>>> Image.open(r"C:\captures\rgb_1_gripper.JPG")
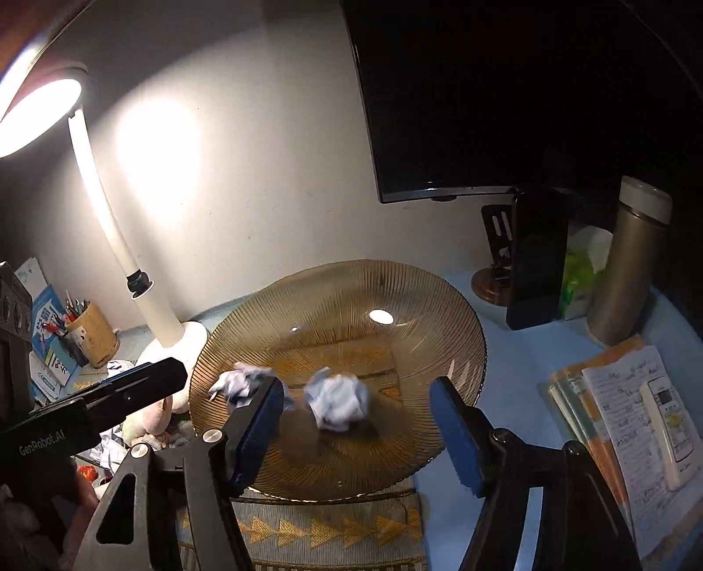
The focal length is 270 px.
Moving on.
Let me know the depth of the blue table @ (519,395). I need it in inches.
It's roughly 8.9 inches from the lens.
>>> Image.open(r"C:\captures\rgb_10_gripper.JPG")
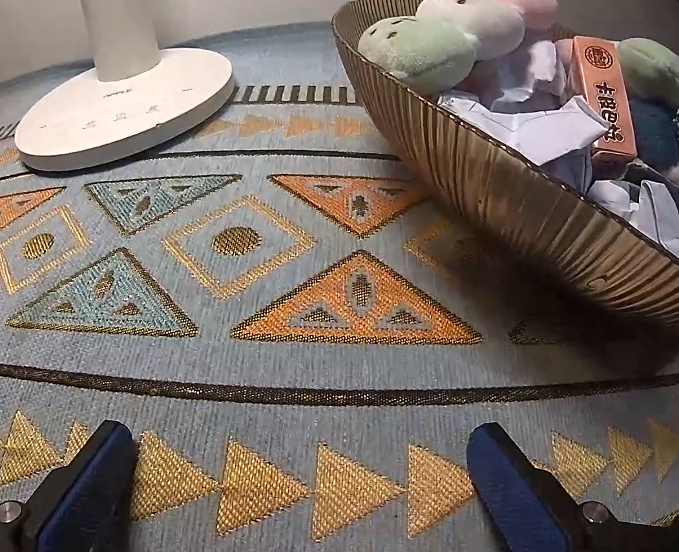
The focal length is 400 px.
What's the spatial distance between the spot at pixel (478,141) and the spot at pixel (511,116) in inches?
Looks like 1.6 inches.
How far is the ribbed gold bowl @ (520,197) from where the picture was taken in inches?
Close to 3.6 inches.
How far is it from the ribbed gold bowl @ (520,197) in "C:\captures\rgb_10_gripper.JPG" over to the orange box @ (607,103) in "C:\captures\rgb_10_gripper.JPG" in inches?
Best guess: 3.1 inches.
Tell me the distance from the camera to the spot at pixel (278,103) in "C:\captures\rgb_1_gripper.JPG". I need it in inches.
About 9.7 inches.
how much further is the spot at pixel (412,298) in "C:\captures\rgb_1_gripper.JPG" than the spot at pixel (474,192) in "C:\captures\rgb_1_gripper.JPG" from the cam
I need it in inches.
About 3.0 inches.
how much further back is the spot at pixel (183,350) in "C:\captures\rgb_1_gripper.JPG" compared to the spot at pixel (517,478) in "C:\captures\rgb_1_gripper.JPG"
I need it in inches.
Something like 11.6 inches.
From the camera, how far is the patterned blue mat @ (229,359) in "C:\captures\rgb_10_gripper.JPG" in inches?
I'd estimate 4.9 inches.
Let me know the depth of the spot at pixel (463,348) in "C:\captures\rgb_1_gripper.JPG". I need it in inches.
Roughly 8.5 inches.
